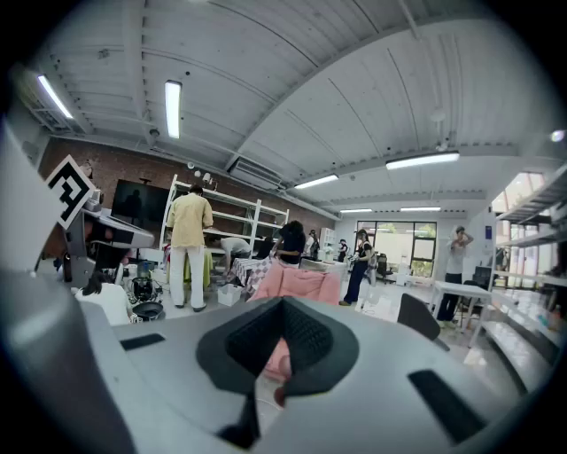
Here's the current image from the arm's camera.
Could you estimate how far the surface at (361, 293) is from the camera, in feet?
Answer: 9.9
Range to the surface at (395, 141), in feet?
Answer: 5.2
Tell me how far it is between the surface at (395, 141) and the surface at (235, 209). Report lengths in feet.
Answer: 12.4
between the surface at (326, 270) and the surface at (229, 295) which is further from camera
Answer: surface at (326, 270)
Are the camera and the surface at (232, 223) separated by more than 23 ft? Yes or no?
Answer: No.
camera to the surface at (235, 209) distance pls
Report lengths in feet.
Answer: 11.5
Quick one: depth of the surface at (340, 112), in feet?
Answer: 4.6
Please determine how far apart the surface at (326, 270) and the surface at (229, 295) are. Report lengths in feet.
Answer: 5.0
